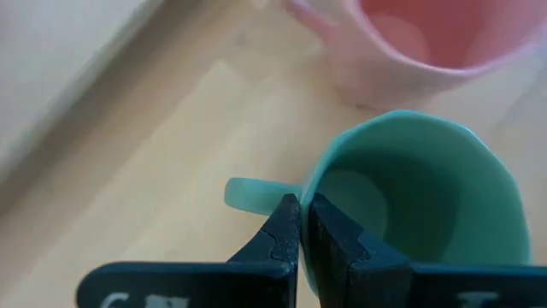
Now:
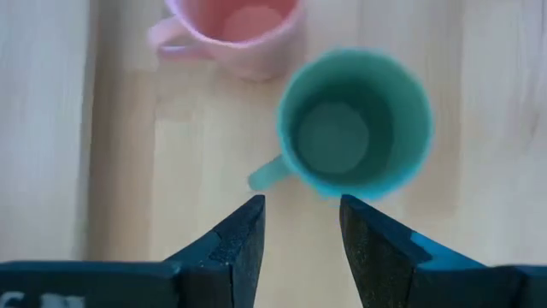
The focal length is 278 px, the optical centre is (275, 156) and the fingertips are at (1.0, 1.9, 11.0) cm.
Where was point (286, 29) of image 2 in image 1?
[447, 73]
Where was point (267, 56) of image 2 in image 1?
[390, 82]
